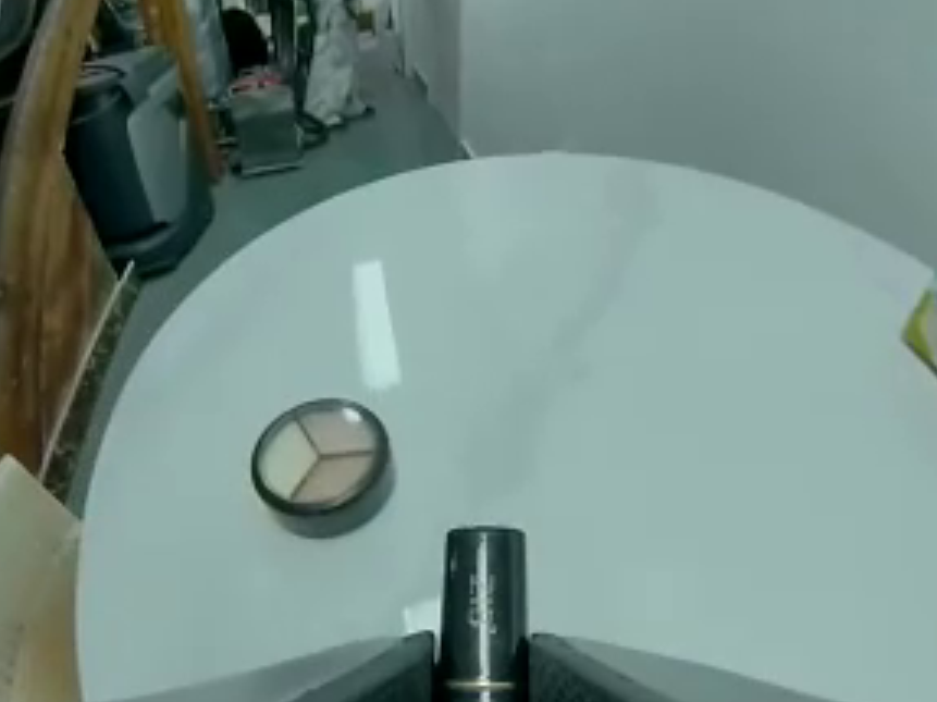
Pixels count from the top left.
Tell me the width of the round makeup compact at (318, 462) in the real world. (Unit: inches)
2
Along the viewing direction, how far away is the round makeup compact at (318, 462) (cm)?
16
